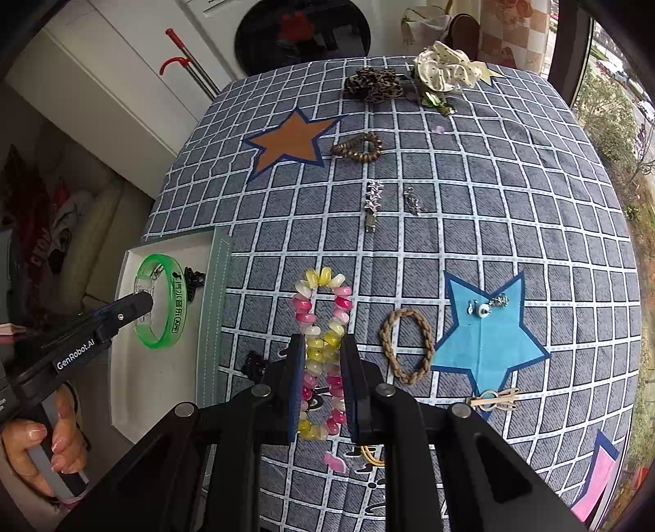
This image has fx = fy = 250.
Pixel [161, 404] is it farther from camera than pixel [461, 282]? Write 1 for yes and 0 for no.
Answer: 1
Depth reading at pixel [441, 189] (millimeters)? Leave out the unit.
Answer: 232
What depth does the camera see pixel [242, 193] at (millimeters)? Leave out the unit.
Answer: 309
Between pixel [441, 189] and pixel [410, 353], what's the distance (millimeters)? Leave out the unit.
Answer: 170
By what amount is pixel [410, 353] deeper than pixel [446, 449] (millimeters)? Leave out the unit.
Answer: 147
